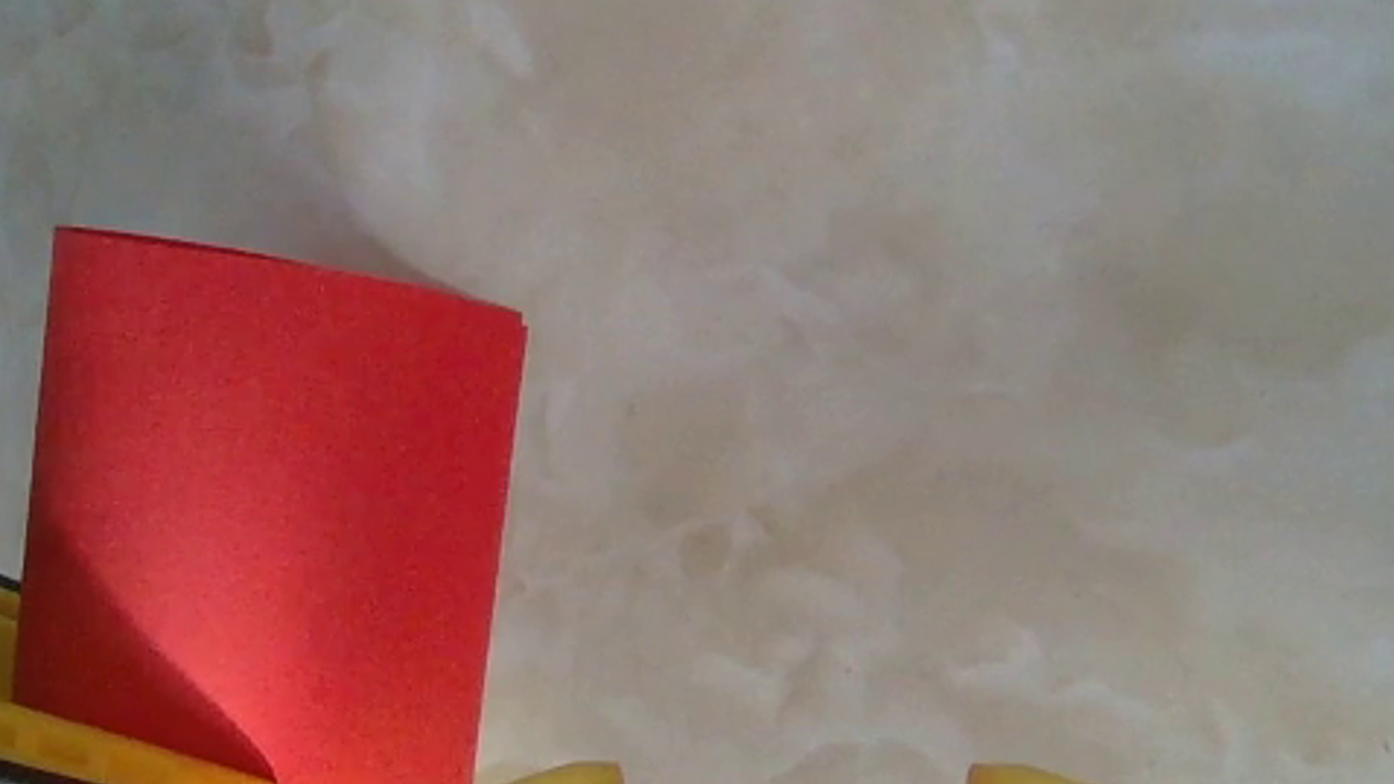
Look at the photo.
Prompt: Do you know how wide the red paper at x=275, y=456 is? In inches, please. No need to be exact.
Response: 3 inches

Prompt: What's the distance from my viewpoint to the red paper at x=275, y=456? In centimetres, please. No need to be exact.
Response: 17 centimetres

